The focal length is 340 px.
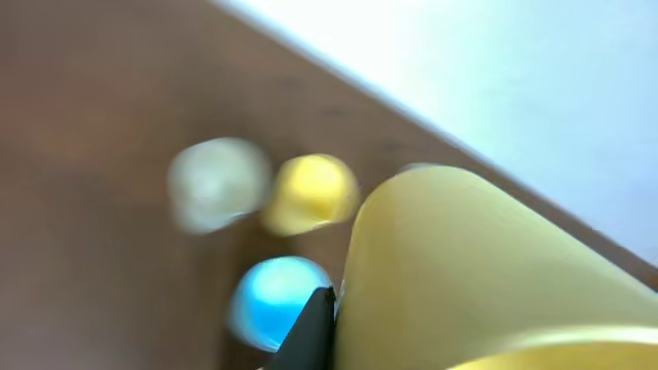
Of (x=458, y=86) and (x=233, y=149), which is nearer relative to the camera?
(x=233, y=149)

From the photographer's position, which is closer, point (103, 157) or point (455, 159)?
point (103, 157)

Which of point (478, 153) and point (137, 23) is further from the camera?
point (478, 153)

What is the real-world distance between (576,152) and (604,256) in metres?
0.34

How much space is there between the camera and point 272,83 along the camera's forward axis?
0.51m

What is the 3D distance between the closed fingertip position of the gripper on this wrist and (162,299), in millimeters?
288

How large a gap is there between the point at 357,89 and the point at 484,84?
0.21 meters

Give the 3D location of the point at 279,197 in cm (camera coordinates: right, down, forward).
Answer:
(-6.0, 1.4, 38.3)

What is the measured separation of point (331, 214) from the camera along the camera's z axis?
1.176 feet

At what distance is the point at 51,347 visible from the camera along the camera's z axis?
270 mm

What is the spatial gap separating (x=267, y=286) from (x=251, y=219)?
0.340ft

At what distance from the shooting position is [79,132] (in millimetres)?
349

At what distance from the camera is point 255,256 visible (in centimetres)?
38.4

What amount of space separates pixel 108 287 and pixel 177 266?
2.38 inches

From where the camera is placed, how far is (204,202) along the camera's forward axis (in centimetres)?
30.6

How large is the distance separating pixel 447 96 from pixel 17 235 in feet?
1.93

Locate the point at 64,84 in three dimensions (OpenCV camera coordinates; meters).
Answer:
(-0.292, -0.111, 0.361)

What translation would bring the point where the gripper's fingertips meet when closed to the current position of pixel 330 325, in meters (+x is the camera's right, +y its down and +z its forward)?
(0.001, -0.001, -0.017)

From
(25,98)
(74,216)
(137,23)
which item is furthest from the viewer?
(137,23)

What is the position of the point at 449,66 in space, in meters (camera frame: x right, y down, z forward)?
(0.188, -0.190, 0.529)

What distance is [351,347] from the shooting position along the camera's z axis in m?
0.06

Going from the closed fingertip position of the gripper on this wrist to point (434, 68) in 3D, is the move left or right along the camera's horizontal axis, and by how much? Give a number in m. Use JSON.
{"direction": "right", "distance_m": 0.167}

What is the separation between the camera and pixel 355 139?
54.3cm

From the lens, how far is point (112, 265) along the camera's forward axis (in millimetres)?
313

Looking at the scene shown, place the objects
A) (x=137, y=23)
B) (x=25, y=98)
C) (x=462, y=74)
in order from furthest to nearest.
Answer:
(x=462, y=74) > (x=137, y=23) > (x=25, y=98)

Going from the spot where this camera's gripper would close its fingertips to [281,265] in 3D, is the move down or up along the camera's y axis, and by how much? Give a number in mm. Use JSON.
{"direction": "down", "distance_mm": 41}

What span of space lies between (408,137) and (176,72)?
39.3cm
